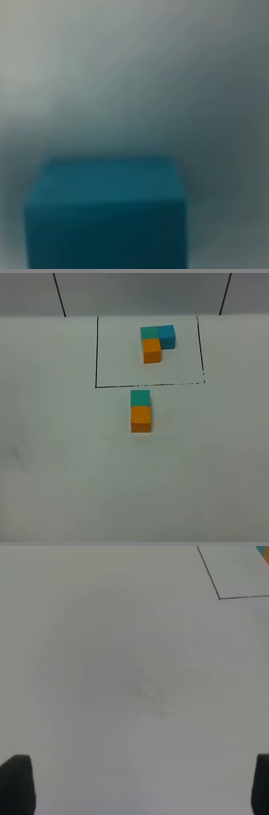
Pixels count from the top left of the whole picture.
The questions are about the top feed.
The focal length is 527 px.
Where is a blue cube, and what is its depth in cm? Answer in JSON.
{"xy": [107, 251], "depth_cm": 12.6}
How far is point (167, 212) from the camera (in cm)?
12.5
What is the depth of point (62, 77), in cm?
14.5
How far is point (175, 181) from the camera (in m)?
0.136
